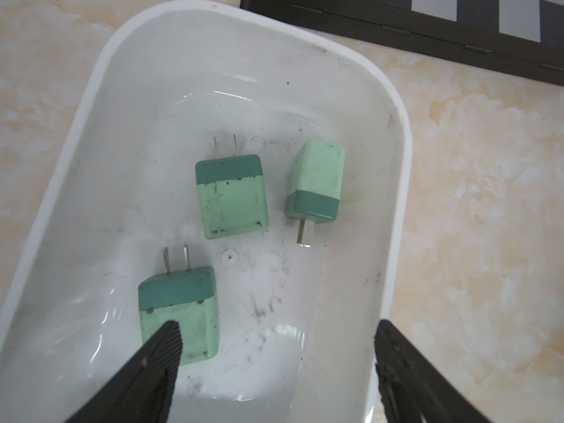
<question>Teleop check: in the wrist view, should I jog up or down to line up with the white plastic tub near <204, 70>, and how far in millimeters?</question>
<answer>77 mm up</answer>
<question>Test item: indicate whether the mint green plug near <175, 295> is located left or right of the gripper.</question>
<answer>left</answer>
<question>if the hand moves 260 mm straight ahead, does it still fall short of the white plastic tub
True or false?</question>
<answer>false</answer>
<question>In the approach direction, what's the distance between the fingertips and the mint green plug near <175, 295> in millimeters?</question>
<answer>around 43 mm</answer>
<question>quick check: the white plastic tub left or right of the tool tip</question>
<answer>left</answer>
